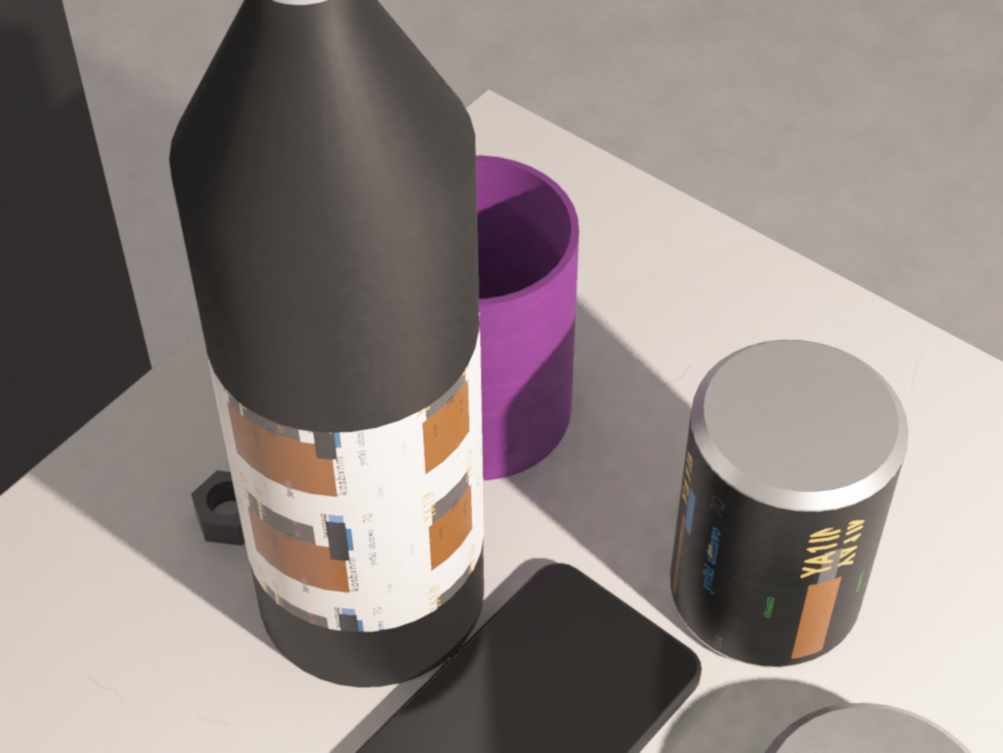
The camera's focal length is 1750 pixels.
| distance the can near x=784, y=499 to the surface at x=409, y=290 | 157 mm |
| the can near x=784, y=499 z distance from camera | 576 mm |
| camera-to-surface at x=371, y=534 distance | 577 mm |
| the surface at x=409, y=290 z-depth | 497 mm |
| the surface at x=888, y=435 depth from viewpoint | 590 mm |
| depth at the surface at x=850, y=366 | 610 mm |
